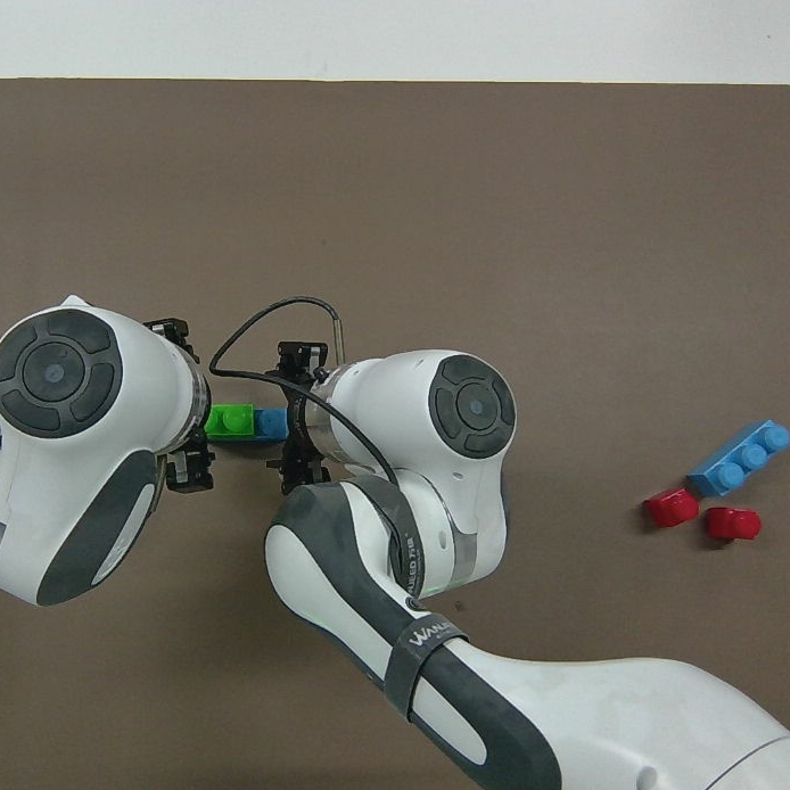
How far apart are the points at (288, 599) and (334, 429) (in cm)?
14.2
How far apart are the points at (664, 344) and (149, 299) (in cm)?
57.8
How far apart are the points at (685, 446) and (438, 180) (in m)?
0.40
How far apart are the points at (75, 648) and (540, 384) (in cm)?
57.7
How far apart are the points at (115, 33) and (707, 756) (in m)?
0.91
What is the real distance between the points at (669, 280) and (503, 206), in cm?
20.4
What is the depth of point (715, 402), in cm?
85.1
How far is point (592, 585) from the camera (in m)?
0.84
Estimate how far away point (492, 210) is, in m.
0.88
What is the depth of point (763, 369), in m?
0.86
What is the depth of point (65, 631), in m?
0.83
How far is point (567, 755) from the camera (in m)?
0.39
